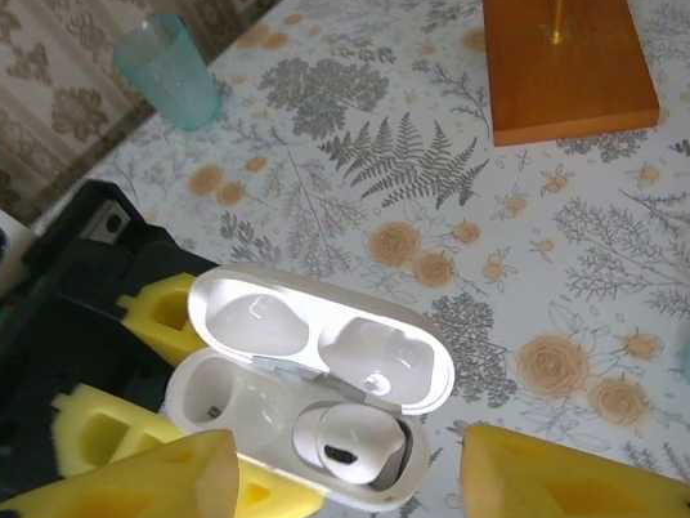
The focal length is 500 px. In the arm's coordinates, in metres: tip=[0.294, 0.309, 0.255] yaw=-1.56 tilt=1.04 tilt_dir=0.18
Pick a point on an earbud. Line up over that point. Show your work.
Earbud: pixel (346, 449)
Spot straight below the gripper: (362, 462)
Offset right in the image ~ -0.003 m
Offset up in the image ~ 0.002 m
Image right, in the arm's axes = (cos(yaw), sin(yaw)) = (cos(-1.56), sin(-1.56)) = (0.011, -1.000)
Image up, in the arm's axes = (-sin(yaw), cos(yaw)) = (1.000, 0.011)
Move = offset right * image right + offset up * image up = -0.003 * (0.011, -1.000) + 0.002 * (1.000, 0.011) = (0.002, 0.003) m
New position = tip + move = (0.294, 0.309) + (0.002, 0.003) = (0.296, 0.312) m
Length of the move = sqrt(0.002**2 + 0.003**2) = 0.004 m
Lined up before the move (within 0.02 m)? 0.004 < 0.02, so yes
